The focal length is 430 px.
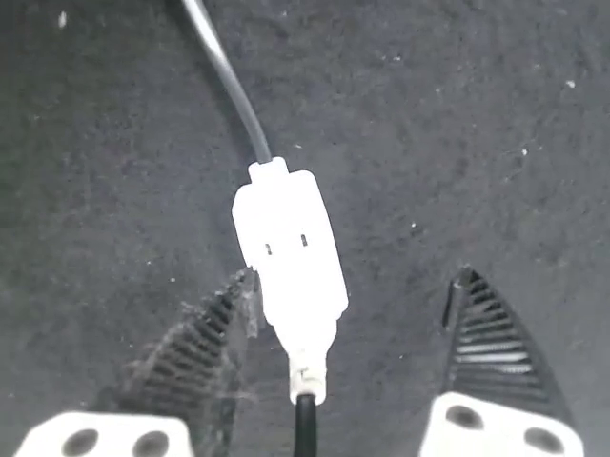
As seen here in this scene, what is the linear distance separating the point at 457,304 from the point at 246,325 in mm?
55

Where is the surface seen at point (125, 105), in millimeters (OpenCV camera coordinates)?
(-53, -36, 132)

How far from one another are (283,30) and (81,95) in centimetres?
6.3

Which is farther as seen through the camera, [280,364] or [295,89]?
[280,364]

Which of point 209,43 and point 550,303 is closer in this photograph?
point 209,43

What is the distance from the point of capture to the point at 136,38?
0.410ft

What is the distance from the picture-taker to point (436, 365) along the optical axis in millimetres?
201

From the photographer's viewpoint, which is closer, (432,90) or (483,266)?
(432,90)

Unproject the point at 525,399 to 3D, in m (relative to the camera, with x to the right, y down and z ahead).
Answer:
(0.043, 0.034, 0.082)

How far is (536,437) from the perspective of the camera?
0.072 metres

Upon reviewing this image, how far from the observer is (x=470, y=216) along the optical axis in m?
0.170

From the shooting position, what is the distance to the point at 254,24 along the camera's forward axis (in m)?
0.129

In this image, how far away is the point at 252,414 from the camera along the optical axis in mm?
193

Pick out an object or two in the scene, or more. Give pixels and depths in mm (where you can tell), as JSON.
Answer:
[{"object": "white socket", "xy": [284, 243], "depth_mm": 142}, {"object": "plug", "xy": [307, 366]}]

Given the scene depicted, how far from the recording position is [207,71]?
132mm

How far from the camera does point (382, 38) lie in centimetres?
13.6

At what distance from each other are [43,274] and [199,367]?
89mm

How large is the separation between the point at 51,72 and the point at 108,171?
0.105ft
